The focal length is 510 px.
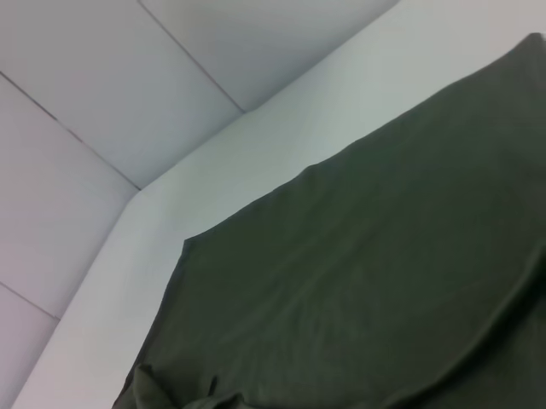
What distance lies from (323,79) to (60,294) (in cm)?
67.3

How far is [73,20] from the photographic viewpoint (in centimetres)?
97.7

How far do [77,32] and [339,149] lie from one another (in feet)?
2.093

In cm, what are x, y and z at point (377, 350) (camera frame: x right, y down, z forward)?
(7.1, 10.2, 36.8)

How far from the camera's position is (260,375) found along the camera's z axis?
44.4 cm

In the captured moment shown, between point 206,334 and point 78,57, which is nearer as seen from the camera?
point 206,334

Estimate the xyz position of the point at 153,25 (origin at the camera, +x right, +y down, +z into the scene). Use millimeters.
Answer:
(-226, -331, 947)

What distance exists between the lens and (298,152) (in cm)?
72.2

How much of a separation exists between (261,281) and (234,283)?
0.176ft

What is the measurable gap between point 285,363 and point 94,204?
2.848ft

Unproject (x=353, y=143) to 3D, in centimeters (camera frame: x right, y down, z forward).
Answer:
(9.0, -7.6, 61.7)

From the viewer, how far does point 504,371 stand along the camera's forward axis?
29.1 cm

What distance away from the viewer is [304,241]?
0.543 m

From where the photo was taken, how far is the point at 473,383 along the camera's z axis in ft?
0.981

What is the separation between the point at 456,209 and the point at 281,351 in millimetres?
188

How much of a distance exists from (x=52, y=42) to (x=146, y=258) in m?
0.483

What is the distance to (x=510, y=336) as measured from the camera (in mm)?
302

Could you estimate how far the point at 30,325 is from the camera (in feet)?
3.235

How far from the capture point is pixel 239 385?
0.456 metres

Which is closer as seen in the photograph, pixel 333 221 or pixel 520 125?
pixel 520 125

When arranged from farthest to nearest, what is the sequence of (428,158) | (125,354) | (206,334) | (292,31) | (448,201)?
(292,31)
(125,354)
(206,334)
(428,158)
(448,201)

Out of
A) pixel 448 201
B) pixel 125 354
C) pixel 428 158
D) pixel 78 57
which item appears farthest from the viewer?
pixel 78 57

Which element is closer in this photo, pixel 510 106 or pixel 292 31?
pixel 510 106
